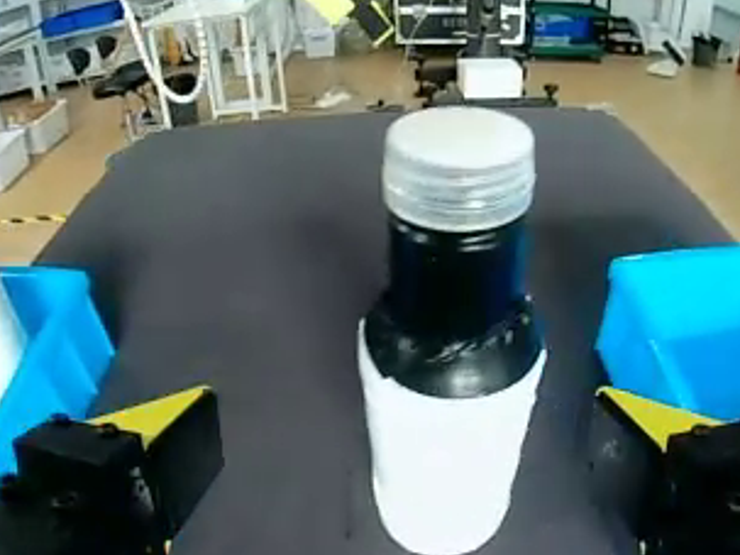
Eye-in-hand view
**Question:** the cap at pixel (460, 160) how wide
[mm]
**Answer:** 38 millimetres

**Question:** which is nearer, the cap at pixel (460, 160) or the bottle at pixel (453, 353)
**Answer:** the cap

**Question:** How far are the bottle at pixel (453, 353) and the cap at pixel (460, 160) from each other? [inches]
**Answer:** 2.2 inches

